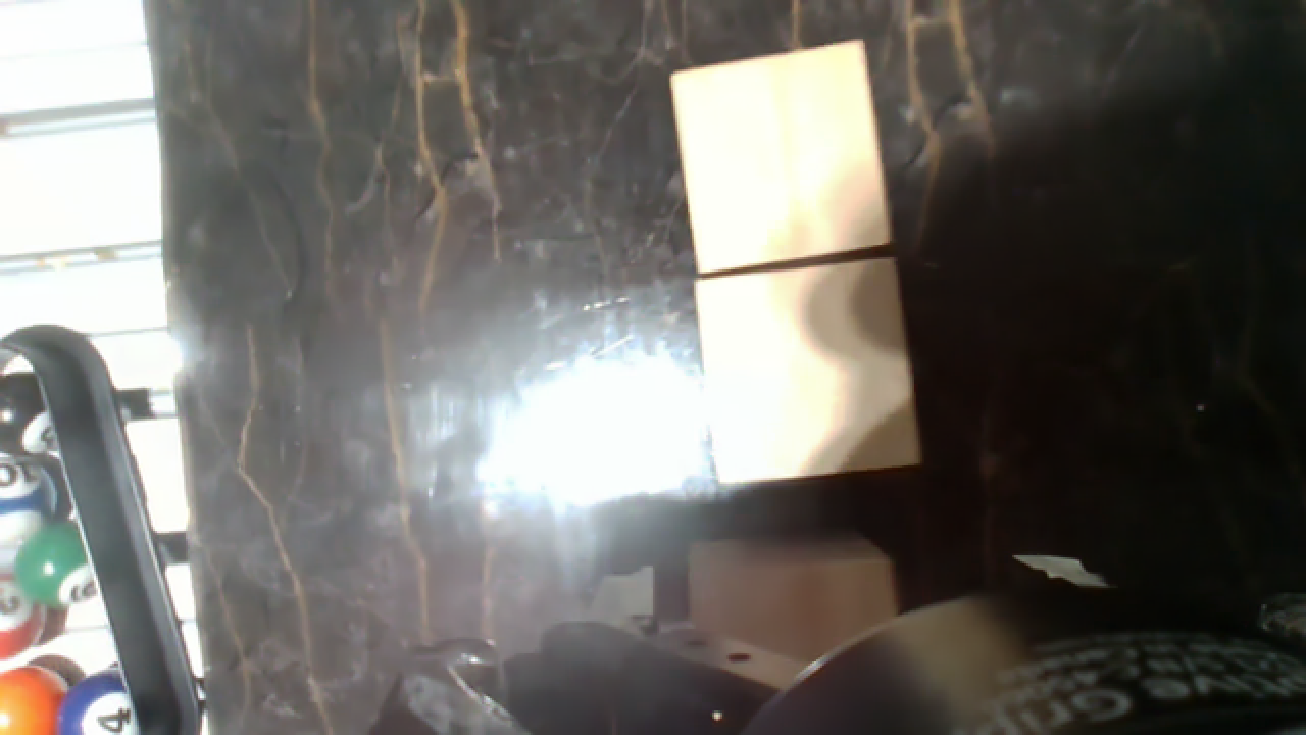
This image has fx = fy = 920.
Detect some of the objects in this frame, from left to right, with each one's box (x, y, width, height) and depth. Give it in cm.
- black billiard rack: [0, 327, 202, 408]; 27.7 cm
- blue striped billiard ball: [0, 455, 57, 92]; 26.9 cm
- black billiard ball: [0, 374, 57, 81]; 27.0 cm
- green billiard ball: [14, 521, 82, 87]; 26.7 cm
- wooden block: [671, 41, 219, 233]; 22.6 cm
- wooden block: [690, 539, 208, 123]; 22.2 cm
- wooden block: [696, 259, 224, 223]; 22.2 cm

